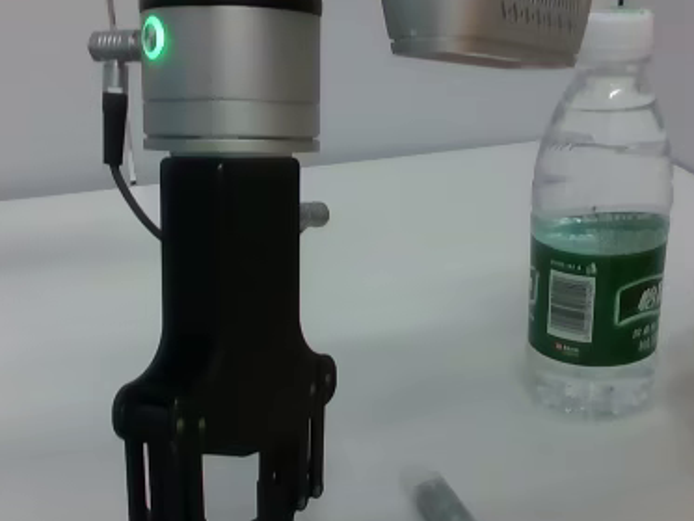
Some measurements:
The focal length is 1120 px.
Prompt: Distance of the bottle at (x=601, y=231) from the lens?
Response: The bottle at (x=601, y=231) lies at roughly 0.487 meters from the camera.

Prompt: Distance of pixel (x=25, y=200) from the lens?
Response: Pixel (x=25, y=200) lies at roughly 0.854 meters from the camera.

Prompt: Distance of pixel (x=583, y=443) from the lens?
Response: Pixel (x=583, y=443) lies at roughly 0.500 meters from the camera.

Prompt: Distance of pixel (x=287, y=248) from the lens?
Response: Pixel (x=287, y=248) lies at roughly 0.351 meters from the camera.

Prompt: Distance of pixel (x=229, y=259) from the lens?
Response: Pixel (x=229, y=259) lies at roughly 0.339 meters from the camera.

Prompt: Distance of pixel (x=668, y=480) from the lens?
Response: Pixel (x=668, y=480) lies at roughly 0.470 meters from the camera.

